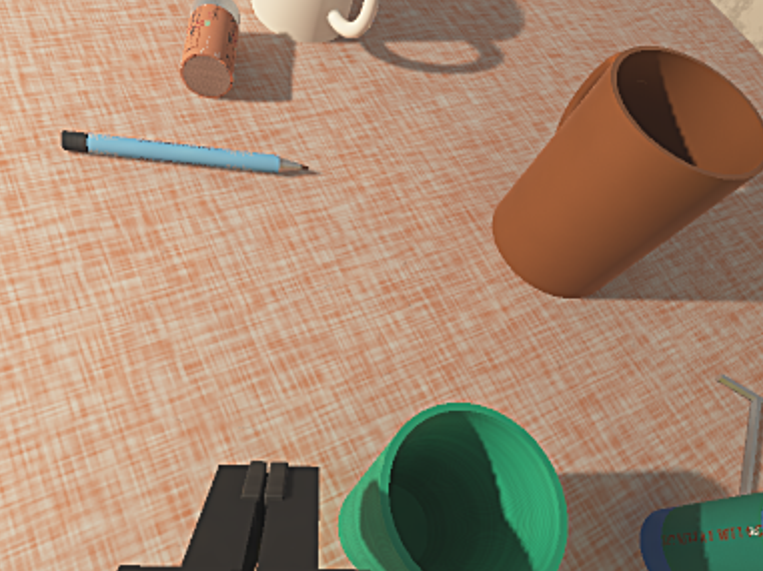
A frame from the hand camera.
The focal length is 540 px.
State the distance between the gripper fingertips and the hex key.
[A] 53.8 cm
[B] 32.6 cm
[C] 19.8 cm
B
How far is the mug at 623,175 laterally from where the fingertips are?
[A] 16.5 cm right
[B] 16.5 cm left
A
Quick sanity check: is the cup at 459,511 closer than 20 cm to the end effector tips?
[A] No
[B] Yes
B
Along the gripper frame's vertical axis, how far is the pen from where the gripper points?
[A] 11.4 cm down
[B] 11.4 cm up
B
